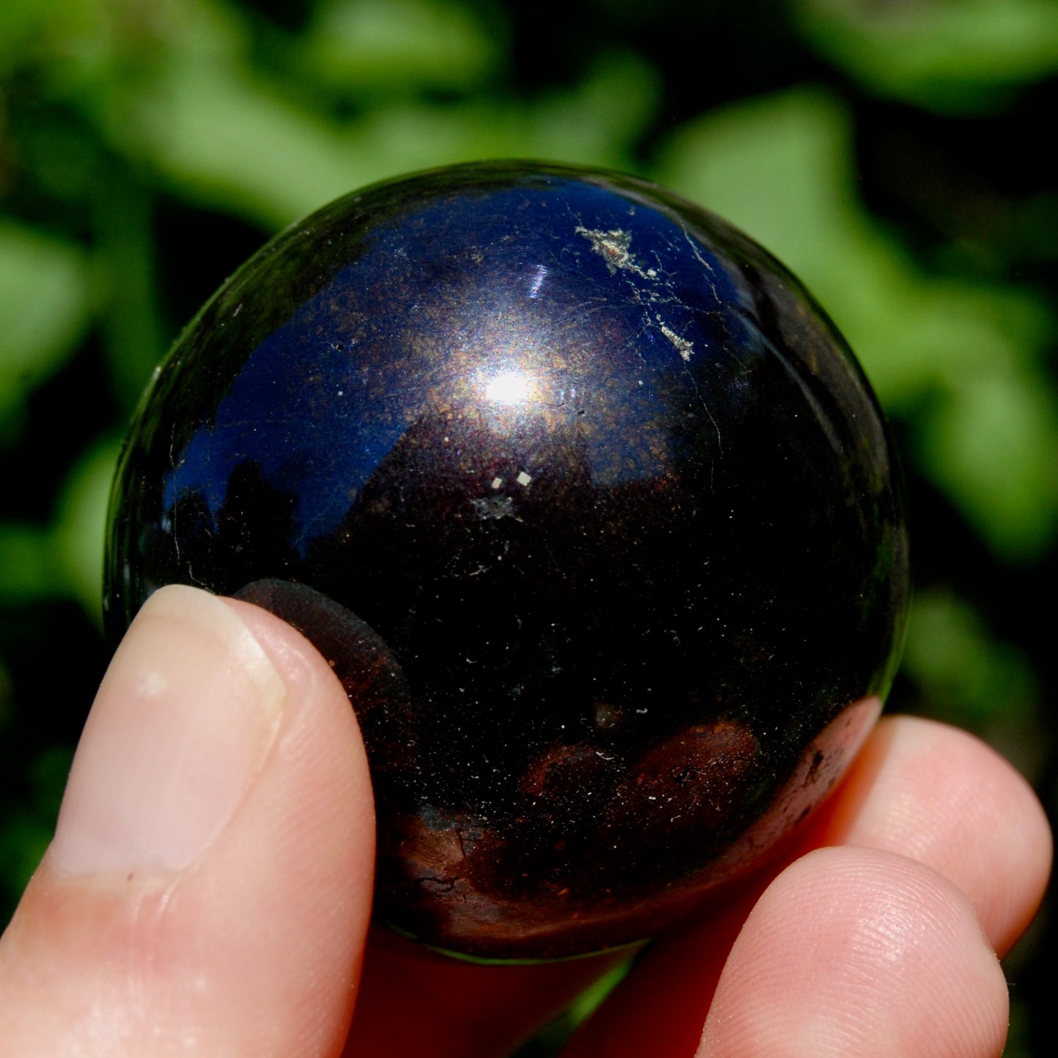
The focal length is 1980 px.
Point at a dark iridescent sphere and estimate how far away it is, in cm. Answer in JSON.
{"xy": [538, 538], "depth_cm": 10.8}
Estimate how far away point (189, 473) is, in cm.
11.4
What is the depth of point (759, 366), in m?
0.115
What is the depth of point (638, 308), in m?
0.114
